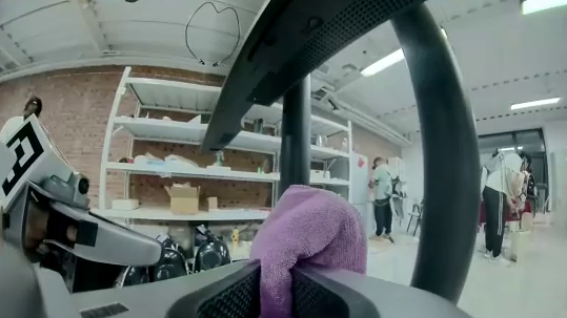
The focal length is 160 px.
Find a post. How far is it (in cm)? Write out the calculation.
Position in the image: (296, 127)
Endpoints: (281, 136), (309, 136)
Apparent size = 309 − 281 = 28 px
Real size ≈ 4.8 cm
Distance = focal length × real size ÷ apparent size = 160 × 4.8 ÷ 28 = 27.4 cm
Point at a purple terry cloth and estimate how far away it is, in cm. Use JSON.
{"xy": [311, 226], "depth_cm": 9.9}
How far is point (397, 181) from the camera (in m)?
2.416
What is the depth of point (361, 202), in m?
2.537
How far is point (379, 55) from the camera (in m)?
1.786
